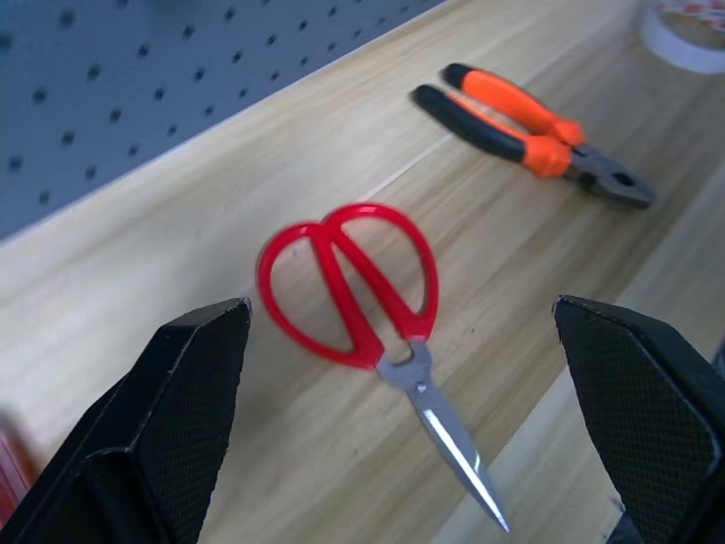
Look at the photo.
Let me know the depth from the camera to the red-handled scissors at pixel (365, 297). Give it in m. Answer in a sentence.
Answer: The camera is separated from the red-handled scissors at pixel (365, 297) by 0.234 m.
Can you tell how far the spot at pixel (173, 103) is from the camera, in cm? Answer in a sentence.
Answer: From the lens, the spot at pixel (173, 103) is about 24.5 cm away.
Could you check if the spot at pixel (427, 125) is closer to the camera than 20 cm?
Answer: no
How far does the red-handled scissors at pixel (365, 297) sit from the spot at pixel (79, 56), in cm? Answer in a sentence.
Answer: The straight-line distance between the spot at pixel (79, 56) and the red-handled scissors at pixel (365, 297) is 17.1 cm.
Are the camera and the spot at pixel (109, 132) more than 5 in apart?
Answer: yes
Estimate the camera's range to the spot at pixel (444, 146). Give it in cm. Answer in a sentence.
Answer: Measured from the camera, the spot at pixel (444, 146) is 28.8 cm away.
